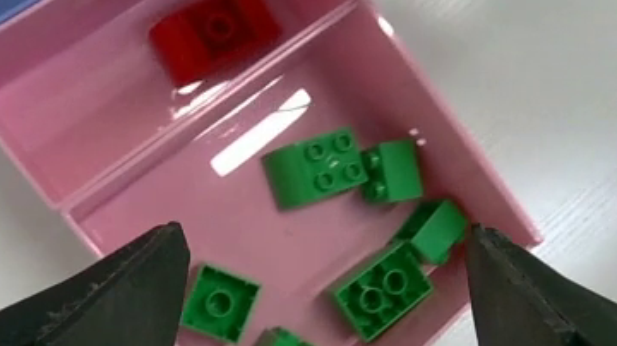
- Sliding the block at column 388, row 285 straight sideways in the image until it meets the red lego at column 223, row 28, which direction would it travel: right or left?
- left
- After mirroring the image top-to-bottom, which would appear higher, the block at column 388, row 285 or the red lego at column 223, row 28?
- the block
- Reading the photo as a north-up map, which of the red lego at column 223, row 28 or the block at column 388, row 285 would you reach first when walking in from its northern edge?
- the red lego
